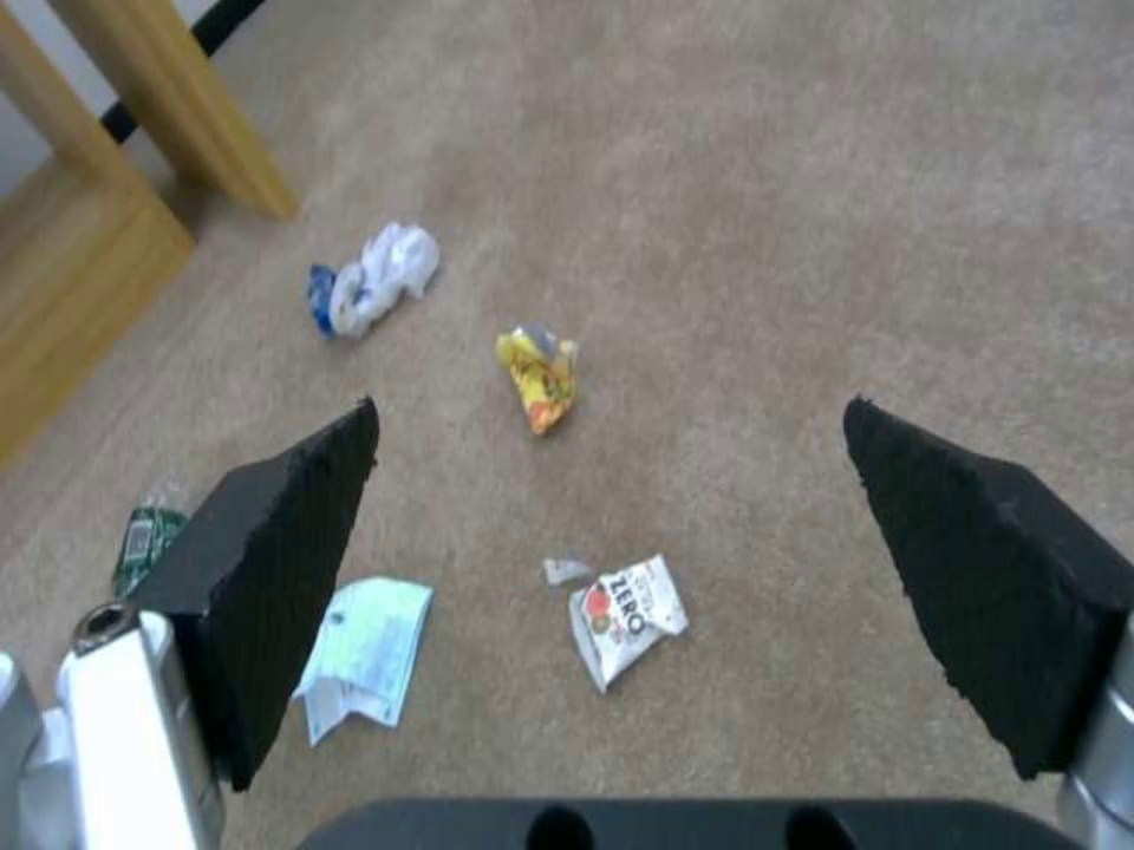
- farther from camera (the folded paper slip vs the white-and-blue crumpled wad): The white-and-blue crumpled wad
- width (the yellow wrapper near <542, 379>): 6 cm
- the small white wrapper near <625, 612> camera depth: 40 cm
